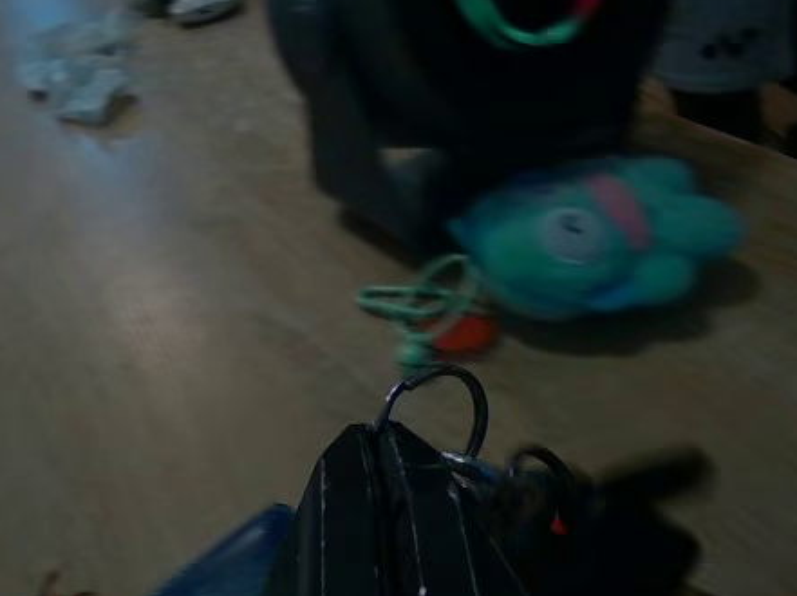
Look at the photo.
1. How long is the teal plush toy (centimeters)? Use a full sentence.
The longest visible dimension of the teal plush toy is 9.4 cm.
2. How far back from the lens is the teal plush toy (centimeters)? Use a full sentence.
The photo places the teal plush toy at a depth of 24.8 cm.
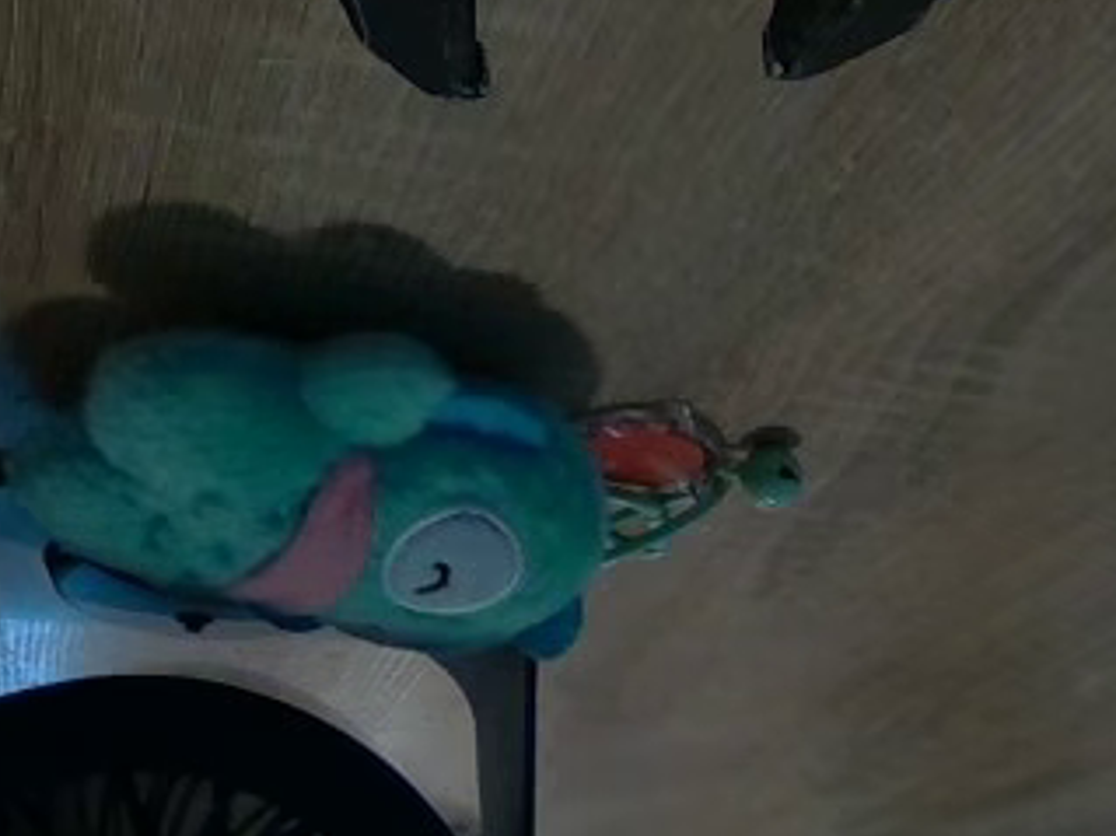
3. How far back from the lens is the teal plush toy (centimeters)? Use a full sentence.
The photo places the teal plush toy at a depth of 23.2 cm.
